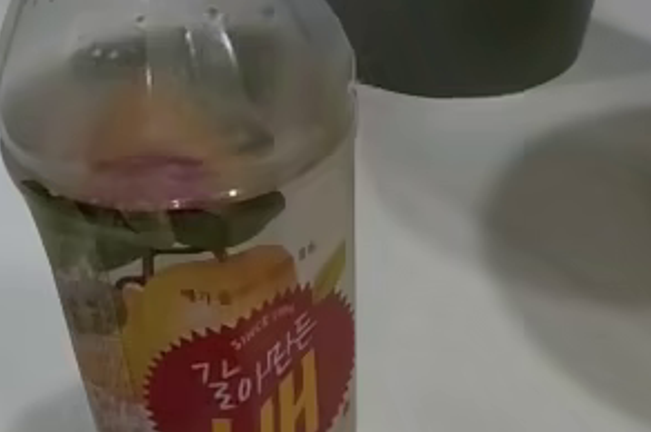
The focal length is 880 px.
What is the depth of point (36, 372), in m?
0.302
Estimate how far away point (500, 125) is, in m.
0.430
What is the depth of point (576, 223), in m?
0.368
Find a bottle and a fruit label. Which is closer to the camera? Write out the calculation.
Bottle: pixel (179, 125), depth ≈ 14.0 cm
Fruit label: pixel (221, 388), depth ≈ 17.2 cm
Depths: 14.0 < 17.2
Closer: bottle
